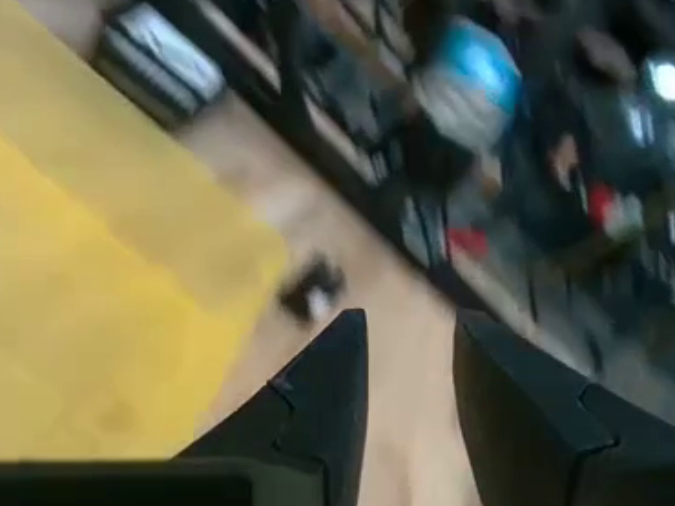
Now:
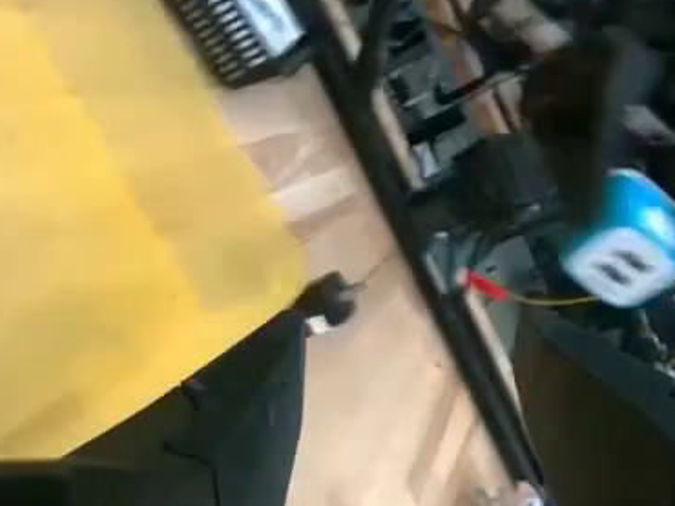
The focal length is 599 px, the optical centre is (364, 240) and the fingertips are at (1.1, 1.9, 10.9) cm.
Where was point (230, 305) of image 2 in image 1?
[232, 301]
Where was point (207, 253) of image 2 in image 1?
[197, 262]
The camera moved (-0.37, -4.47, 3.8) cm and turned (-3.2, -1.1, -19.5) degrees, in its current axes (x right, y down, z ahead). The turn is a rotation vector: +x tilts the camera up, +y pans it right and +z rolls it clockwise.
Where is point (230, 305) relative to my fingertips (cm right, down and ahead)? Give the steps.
Same point in image 1: (232, 301)
Lens distortion: small
With the camera's turn undone = (232, 301) rotated by (3.2, 1.1, 19.5) degrees = (237, 223)
Parallax in y = 223 - 305 = -82 px
Pixels from centre = 223 - 240 = -17 px
Depth = (focal length * move down - pixels from centre * move ahead) / parallax = (599 * (-4.47) - (-17) * 3.8) / (-82) = (-2677.53 - (-64.6)) / (-82) = -2612.93 / (-82) = 31.9 cm
Right of the camera = (x - centre x) * depth / focal length = (230 - 364) * 31.9 / 599 = -7.1 cm
Down from the camera = (y - centre y) * depth / focal length = (305 - 240) * 31.9 / 599 = 3.5 cm
Offset = (right, down, depth) - fingertips = (-7.1, 3.5, 31.9) - (1.1, 1.9, 10.9) = (-8.2, 1.6, 21.0) cm
Would closing now pinch that exact spot? no
